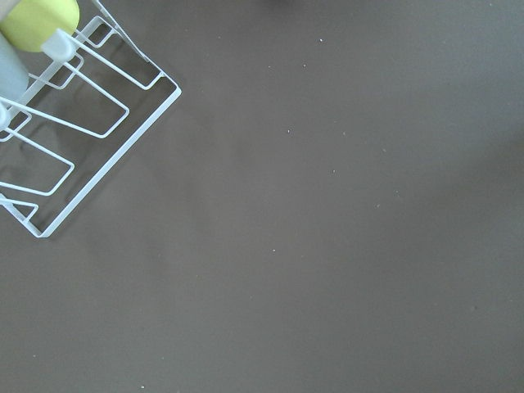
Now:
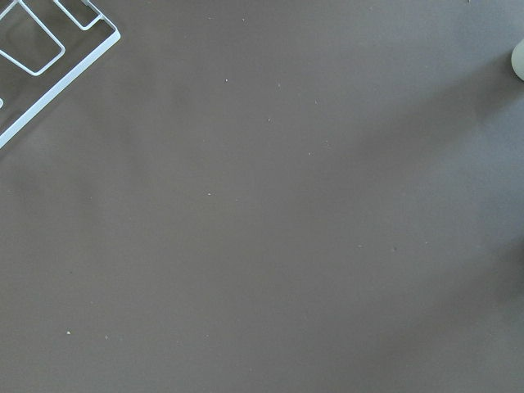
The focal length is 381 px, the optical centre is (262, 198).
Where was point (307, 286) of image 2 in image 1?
[378, 348]
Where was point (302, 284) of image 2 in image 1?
[373, 345]
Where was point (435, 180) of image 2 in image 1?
[520, 231]
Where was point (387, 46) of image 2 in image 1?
[463, 83]
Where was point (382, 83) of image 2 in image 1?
[458, 124]
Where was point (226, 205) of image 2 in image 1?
[291, 262]
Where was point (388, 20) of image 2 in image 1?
[463, 53]
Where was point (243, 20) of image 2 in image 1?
[304, 65]
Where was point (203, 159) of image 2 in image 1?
[267, 214]
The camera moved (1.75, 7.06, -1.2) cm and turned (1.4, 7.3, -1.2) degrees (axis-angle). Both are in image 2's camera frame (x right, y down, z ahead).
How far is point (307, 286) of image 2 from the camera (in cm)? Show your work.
In image 1: (378, 348)
Lens distortion: small
Without the rotation = (378, 348) rotated by (-1.4, -7.3, 1.2) degrees = (324, 356)
Disparity in y = 356 - 286 = 70 px
Pixels from centre = 356 - 198 = 158 px
Depth = (focal length * move down - pixels from centre * move ahead) / disparity = (381 * 7.06 - 158 * (-1.2)) / 70 = (2689.86 - (-189.6)) / 70 = 2879.46 / 70 = 41.1 cm
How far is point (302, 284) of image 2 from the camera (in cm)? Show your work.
In image 1: (373, 345)
Lens distortion: small
Without the rotation = (373, 345) rotated by (-1.4, -7.3, 1.2) degrees = (320, 353)
Disparity in y = 353 - 284 = 69 px
Pixels from centre = 353 - 198 = 155 px
Depth = (focal length * move down - pixels from centre * move ahead) / disparity = (381 * 7.06 - 155 * (-1.2)) / 69 = (2689.86 - (-186)) / 69 = 2875.86 / 69 = 41.7 cm
